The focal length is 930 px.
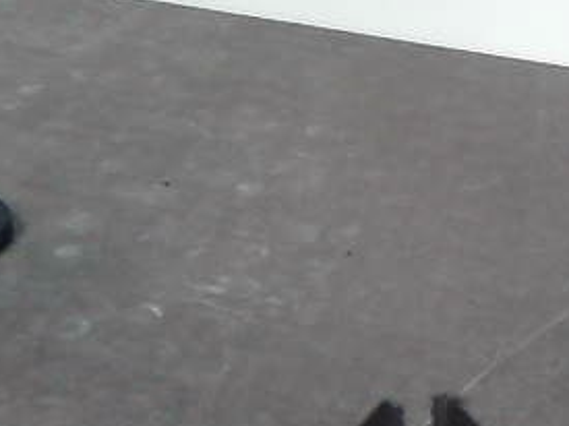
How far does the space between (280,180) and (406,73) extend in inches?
7.91

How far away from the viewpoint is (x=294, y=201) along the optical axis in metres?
0.47

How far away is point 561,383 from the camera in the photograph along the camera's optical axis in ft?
1.17

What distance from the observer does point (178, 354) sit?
36.3 centimetres

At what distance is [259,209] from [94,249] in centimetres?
8.3

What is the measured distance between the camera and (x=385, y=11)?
2.324 ft

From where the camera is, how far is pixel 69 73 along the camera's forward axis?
0.60m

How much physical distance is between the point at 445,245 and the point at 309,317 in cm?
9.3

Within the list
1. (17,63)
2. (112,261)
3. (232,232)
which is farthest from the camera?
(17,63)

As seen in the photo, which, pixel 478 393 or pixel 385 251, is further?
pixel 385 251

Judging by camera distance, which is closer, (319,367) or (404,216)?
(319,367)

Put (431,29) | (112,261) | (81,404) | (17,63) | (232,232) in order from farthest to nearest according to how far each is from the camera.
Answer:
1. (431,29)
2. (17,63)
3. (232,232)
4. (112,261)
5. (81,404)

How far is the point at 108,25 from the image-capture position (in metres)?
0.69

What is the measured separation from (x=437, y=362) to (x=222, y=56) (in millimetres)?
345

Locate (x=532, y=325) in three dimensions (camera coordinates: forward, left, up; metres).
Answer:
(0.391, -0.106, -0.049)

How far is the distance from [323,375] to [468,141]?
0.25 meters

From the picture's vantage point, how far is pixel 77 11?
0.71 meters

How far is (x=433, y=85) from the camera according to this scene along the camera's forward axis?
63.9 cm

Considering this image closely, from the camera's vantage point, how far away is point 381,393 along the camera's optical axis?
1.144 ft

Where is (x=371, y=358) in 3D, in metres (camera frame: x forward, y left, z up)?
(0.366, -0.034, -0.057)

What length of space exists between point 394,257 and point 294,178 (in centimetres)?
8.8

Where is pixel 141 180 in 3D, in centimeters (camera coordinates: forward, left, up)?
(48.4, 7.1, 1.6)
